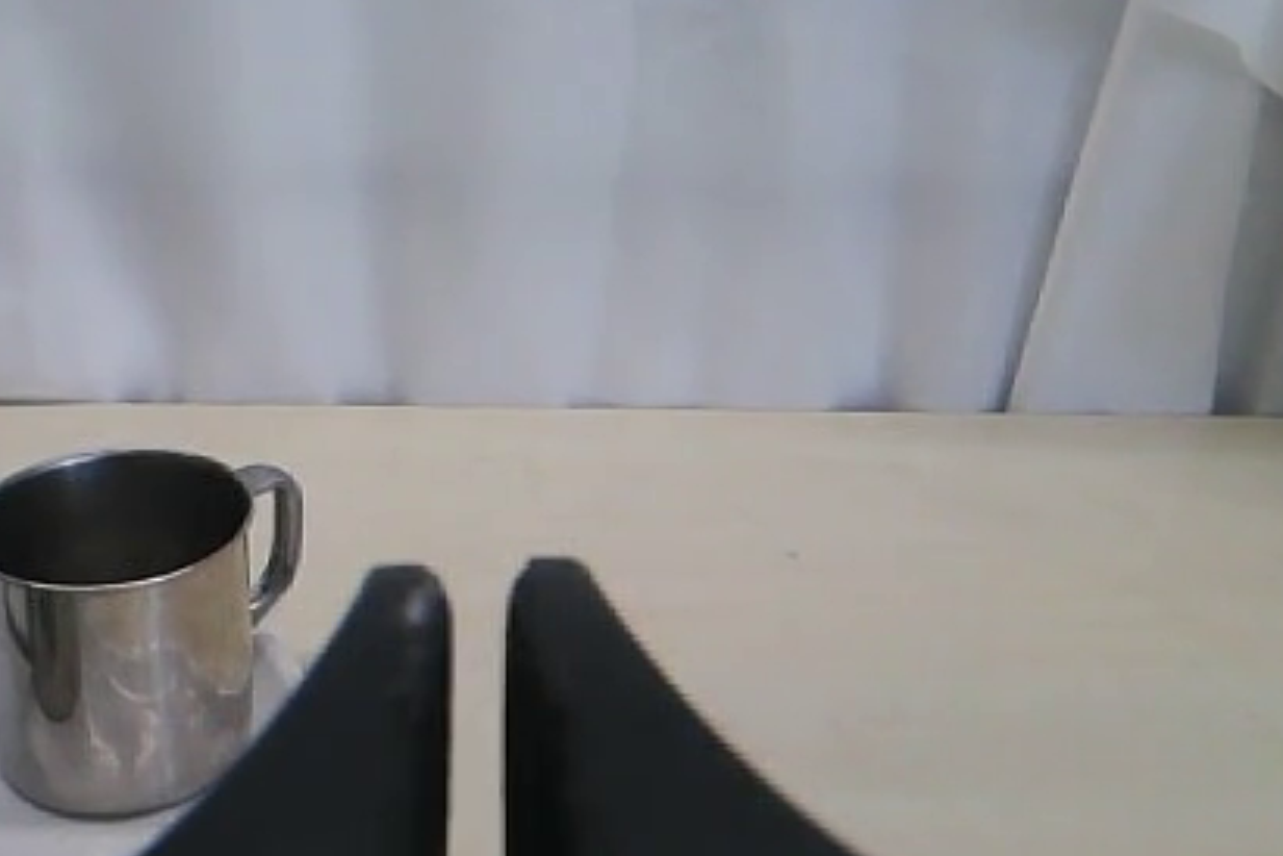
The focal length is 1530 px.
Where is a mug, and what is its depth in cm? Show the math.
Position in the image: (123, 604)
Edges: (131, 451), (131, 813)
Span in pixels = 813 - 451 = 362 px
True span ~ 10.8 cm
Distance from the camera = focal length * true span / span in pixels = 1530 * 10.8 / 362 = 45.6 cm
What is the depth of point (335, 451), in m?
0.687
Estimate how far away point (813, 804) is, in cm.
46.7
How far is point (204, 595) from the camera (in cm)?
43.7
